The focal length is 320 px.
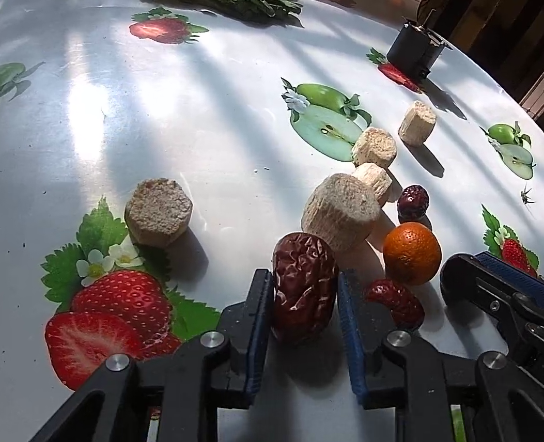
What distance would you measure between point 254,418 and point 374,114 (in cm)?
23.5

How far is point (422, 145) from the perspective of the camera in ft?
0.78

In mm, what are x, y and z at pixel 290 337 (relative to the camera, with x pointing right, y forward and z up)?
(6, 113, -44)

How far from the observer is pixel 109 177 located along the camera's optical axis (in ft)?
0.46

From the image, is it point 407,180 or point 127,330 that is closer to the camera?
point 127,330

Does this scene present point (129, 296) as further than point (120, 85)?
No

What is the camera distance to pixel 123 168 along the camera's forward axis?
0.15 m

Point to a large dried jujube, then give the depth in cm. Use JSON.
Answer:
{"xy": [305, 286], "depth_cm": 11.3}

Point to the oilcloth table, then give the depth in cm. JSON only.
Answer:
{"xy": [100, 136], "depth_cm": 15.2}

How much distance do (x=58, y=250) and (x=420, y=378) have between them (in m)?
0.14

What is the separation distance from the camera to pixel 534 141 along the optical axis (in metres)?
0.29

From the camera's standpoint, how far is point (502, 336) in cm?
15.0

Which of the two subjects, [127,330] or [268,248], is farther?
[268,248]

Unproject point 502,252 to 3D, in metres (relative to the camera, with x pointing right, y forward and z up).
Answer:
(0.172, 0.194, -0.028)

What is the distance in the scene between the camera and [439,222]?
190 millimetres

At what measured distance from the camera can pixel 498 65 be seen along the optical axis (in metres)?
1.02

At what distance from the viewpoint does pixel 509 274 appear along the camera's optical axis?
138mm

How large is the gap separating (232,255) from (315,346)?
0.05 meters

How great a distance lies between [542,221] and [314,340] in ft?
0.94
